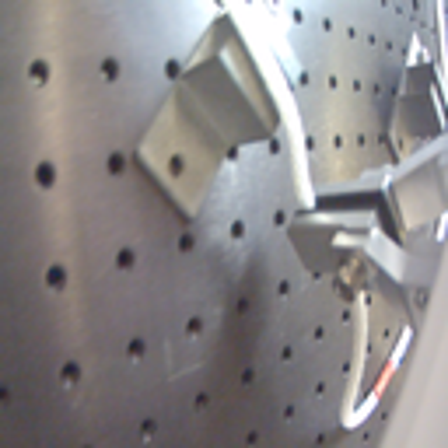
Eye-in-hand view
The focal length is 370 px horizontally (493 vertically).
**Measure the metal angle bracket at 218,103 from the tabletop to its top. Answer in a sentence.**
Its top is 27mm up.

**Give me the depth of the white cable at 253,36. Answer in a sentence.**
That's 113mm.

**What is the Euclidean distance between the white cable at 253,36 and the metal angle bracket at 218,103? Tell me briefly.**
Looks like 22mm.

